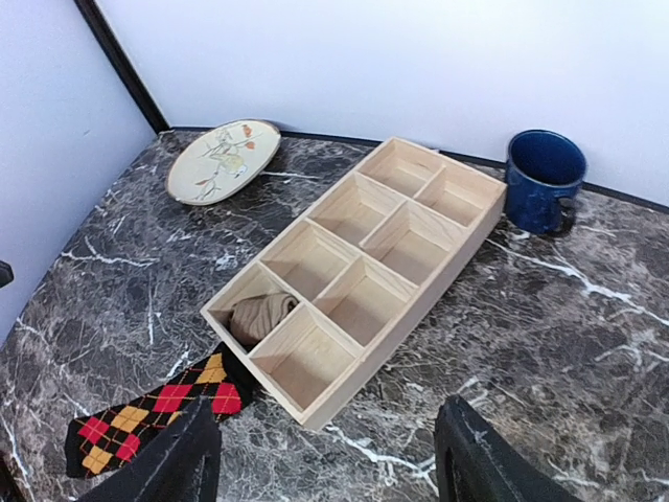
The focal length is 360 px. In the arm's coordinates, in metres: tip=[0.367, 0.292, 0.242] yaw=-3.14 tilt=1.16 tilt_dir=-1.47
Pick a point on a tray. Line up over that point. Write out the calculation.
Tray: at (370, 256)
Spot straight below the gripper: (386, 479)
Error right in the picture ≈ 0.004 m
Error up in the picture ≈ 0.215 m
Picture right, in the arm's axes = (cos(yaw), sin(yaw)) = (cos(-3.14), sin(-3.14)) = (-1.000, -0.002)
Picture up, in the arm's axes = (-sin(yaw), cos(yaw)) = (0.002, -1.000)
Move = error right * picture right + error up * picture up = 0.004 * (-1.000, -0.002) + 0.215 * (0.002, -1.000) = (-0.004, -0.215) m
Target = tip + move = (0.367, 0.292) + (-0.004, -0.215) = (0.363, 0.077) m
Distance to move = sqrt((-0.004)^2 + (-0.215)^2) = 0.215 m
Lined up before the move (within 0.02 m)? 0.215 >= 0.02, so no
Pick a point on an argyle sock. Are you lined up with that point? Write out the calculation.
Argyle sock: at (106, 439)
Spot straight below the gripper: (386, 479)
Error right in the picture ≈ -0.319 m
Error up in the picture ≈ 0.022 m
Picture right, in the arm's axes = (cos(yaw), sin(yaw)) = (cos(-3.14), sin(-3.14)) = (-1.000, -0.002)
Picture up, in the arm's axes = (-sin(yaw), cos(yaw)) = (0.002, -1.000)
Move = error right * picture right + error up * picture up = -0.319 * (-1.000, -0.002) + 0.022 * (0.002, -1.000) = (0.319, -0.021) m
Target = tip + move = (0.367, 0.292) + (0.319, -0.021) = (0.686, 0.271) m
Distance to move = sqrt(0.319^2 + (-0.021)^2) = 0.320 m
Lined up (within 0.02 m)? 0.320 >= 0.02, so no
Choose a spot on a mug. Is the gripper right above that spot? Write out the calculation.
Mug: at (547, 166)
Spot straight below the gripper: (386, 479)
Error right in the picture ≈ 0.226 m
Error up in the picture ≈ 0.282 m
Picture right, in the arm's axes = (cos(yaw), sin(yaw)) = (cos(-3.14), sin(-3.14)) = (-1.000, -0.002)
Picture up, in the arm's axes = (-sin(yaw), cos(yaw)) = (0.002, -1.000)
Move = error right * picture right + error up * picture up = 0.226 * (-1.000, -0.002) + 0.282 * (0.002, -1.000) = (-0.225, -0.282) m
Target = tip + move = (0.367, 0.292) + (-0.225, -0.282) = (0.142, 0.010) m
Distance to move = sqrt((-0.225)^2 + (-0.282)^2) = 0.361 m
Lined up (within 0.02 m)? 0.361 >= 0.02, so no
